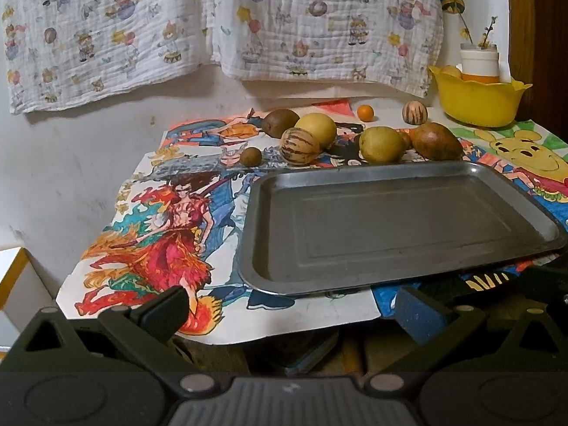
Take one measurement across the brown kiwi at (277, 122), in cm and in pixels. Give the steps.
True span ≈ 5.7 cm
Edges: (266, 134), (290, 110)
Span in pixels = √((290 - 266)² + (134 - 110)²) = 34 px
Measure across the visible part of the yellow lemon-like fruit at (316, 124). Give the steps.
True span ≈ 5.7 cm
Edges: (304, 115), (334, 138)
Span in pixels = √((334 - 304)² + (138 - 115)²) = 38 px
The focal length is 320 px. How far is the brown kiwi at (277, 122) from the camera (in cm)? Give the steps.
Depth = focal length × true span / span in pixels = 320 × 5.7 / 34 = 53.6 cm
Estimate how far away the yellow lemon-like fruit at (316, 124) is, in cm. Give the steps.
Depth = focal length × true span / span in pixels = 320 × 5.7 / 38 = 48.0 cm
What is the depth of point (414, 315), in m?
0.120
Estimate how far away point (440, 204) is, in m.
0.325
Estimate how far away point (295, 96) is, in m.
0.621
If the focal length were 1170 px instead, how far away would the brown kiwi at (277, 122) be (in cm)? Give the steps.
Depth = focal length × true span / span in pixels = 1170 × 5.7 / 34 = 196.1 cm
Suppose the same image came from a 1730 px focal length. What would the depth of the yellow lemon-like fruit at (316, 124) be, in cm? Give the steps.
Depth = focal length × true span / span in pixels = 1730 × 5.7 / 38 = 259.5 cm
